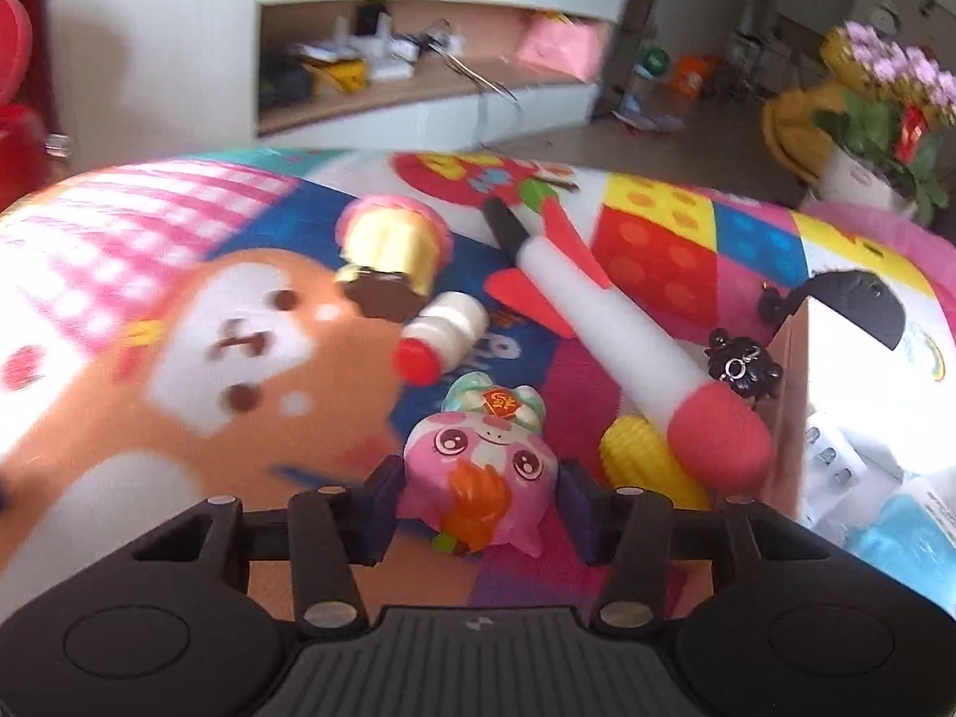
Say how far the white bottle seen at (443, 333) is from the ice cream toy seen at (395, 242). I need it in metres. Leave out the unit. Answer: 0.050
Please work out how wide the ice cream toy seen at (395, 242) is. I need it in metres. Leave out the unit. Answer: 0.053
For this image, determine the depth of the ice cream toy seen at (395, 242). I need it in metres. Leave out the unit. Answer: 0.223
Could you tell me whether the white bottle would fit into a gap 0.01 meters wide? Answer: no
